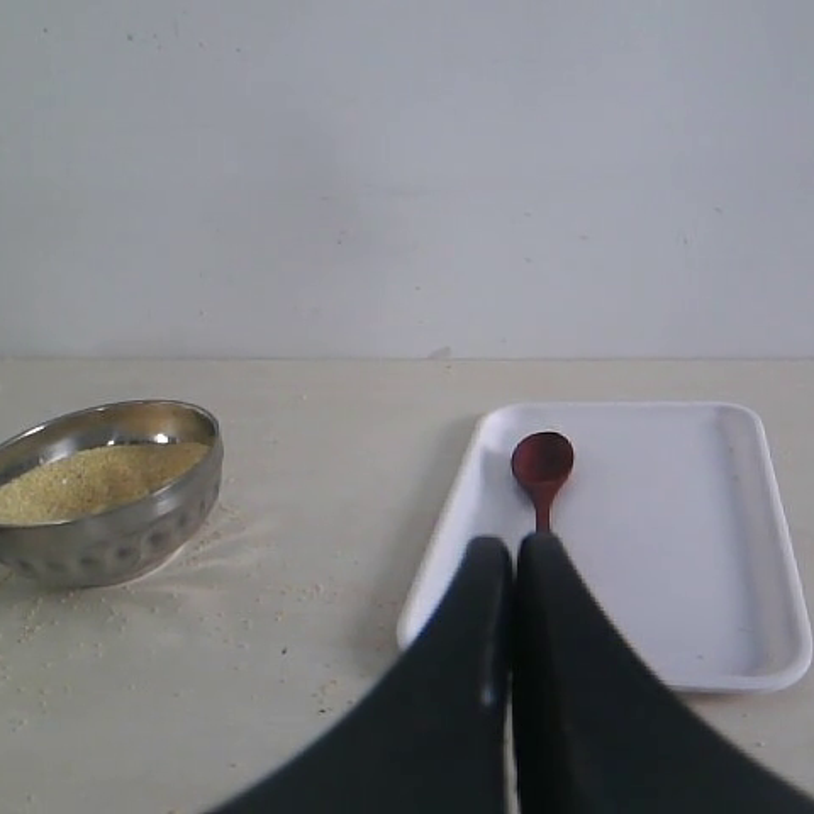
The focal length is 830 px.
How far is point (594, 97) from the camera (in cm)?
59.4
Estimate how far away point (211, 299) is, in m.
0.741
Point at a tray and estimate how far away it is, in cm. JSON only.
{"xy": [692, 543], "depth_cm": 47.1}
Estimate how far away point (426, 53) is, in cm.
59.9
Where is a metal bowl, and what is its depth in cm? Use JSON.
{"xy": [99, 518], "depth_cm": 42.7}
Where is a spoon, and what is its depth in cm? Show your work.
Location: (543, 463)
Opposite edges: (513, 469), (561, 487)
Apparent span = √((561 − 513)² + (487 − 469)²) = 51 px
Physical span ≈ 3.3 cm
Depth = focal length × physical span ÷ apparent span = 830 × 3.3 ÷ 51 = 53.7 cm
